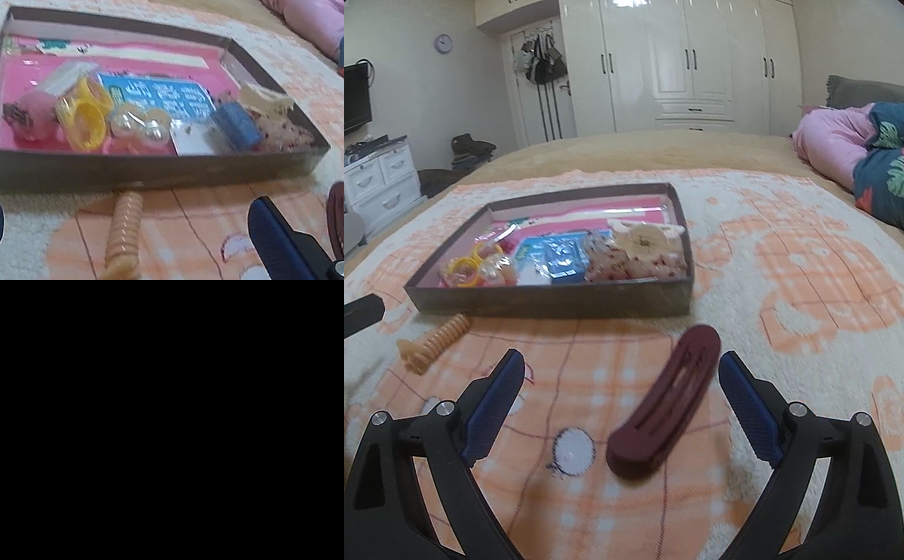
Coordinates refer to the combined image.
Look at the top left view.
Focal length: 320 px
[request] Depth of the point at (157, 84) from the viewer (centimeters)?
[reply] 33.4 cm
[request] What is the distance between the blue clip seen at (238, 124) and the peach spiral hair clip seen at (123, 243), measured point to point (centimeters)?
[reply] 14.4 cm
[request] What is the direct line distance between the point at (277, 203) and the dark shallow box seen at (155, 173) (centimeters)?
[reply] 12.0 cm
